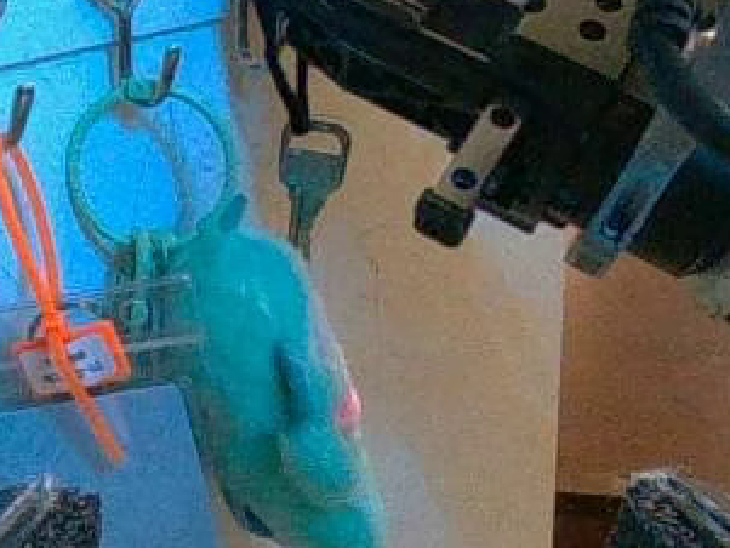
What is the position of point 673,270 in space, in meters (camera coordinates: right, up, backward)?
(0.081, 0.000, -0.279)

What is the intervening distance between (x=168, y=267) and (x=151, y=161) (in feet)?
0.109

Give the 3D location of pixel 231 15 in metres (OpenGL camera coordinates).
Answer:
(-0.038, 0.072, -0.286)

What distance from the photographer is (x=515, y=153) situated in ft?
0.850

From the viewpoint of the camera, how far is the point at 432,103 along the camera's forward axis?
271 mm

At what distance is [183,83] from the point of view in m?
0.273

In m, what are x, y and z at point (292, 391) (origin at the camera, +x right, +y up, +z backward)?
(-0.018, -0.028, -0.239)

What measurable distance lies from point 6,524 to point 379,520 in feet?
0.564

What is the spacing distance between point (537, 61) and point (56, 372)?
5.28 inches

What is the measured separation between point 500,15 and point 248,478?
132 mm

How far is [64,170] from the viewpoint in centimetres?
24.0

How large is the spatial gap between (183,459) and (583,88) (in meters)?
0.129

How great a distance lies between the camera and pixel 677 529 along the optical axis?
10.1 cm

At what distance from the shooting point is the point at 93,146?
24.8 centimetres

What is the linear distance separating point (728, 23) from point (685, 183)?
50 mm

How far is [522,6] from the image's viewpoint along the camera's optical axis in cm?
26.2

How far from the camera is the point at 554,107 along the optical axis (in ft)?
0.828

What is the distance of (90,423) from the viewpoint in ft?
0.741
